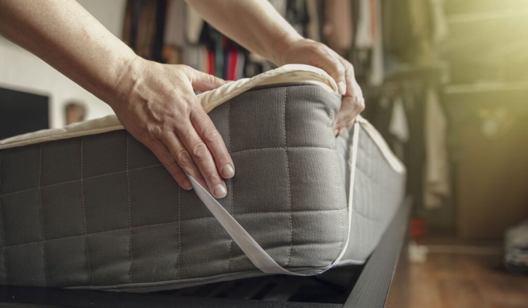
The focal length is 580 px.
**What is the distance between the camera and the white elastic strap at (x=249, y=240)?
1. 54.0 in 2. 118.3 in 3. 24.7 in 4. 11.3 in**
3.

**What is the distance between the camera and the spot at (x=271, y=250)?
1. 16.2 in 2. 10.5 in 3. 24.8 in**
3.

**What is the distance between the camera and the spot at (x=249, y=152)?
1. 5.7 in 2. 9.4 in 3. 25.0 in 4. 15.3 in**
3.

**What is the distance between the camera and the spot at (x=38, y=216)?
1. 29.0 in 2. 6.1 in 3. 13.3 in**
1.

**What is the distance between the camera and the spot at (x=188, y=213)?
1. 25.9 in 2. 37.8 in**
1.

